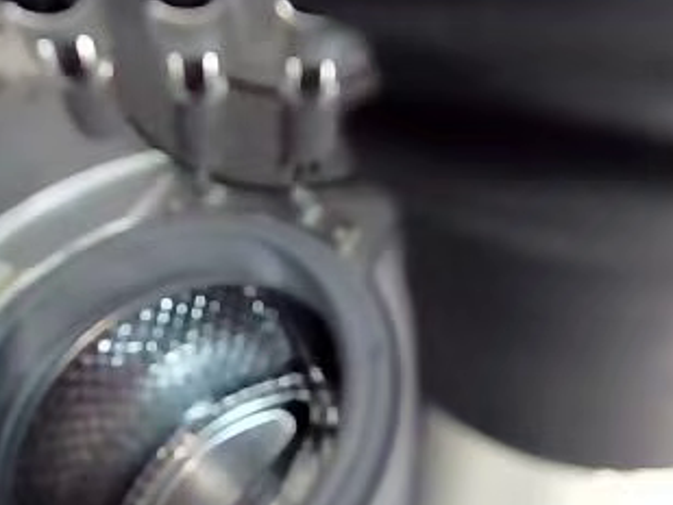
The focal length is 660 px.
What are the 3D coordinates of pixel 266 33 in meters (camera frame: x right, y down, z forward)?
(-0.013, -0.040, 0.122)

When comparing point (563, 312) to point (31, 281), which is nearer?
point (563, 312)

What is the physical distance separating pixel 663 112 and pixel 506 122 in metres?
0.01

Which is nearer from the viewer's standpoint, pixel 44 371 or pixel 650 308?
pixel 650 308

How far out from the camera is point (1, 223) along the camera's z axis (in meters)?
0.55

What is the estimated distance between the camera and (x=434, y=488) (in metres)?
0.07

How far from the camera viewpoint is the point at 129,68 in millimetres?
135

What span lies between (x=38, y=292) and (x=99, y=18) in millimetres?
442

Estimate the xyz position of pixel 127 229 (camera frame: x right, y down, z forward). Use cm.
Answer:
(-17.6, -2.1, 54.0)

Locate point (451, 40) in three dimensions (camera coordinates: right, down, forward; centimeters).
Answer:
(0.9, -1.7, 5.5)

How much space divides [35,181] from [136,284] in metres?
0.14

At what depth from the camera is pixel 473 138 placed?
5.7cm

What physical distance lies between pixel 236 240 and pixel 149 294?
0.10m

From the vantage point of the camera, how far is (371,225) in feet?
1.56

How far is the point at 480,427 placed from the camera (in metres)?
0.07

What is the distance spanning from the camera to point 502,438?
6.5 centimetres

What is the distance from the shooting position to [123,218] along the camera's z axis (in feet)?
1.79

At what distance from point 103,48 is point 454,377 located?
0.328ft

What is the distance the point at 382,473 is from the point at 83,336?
304 millimetres

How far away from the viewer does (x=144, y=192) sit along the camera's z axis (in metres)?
0.55

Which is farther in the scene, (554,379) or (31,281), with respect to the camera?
(31,281)
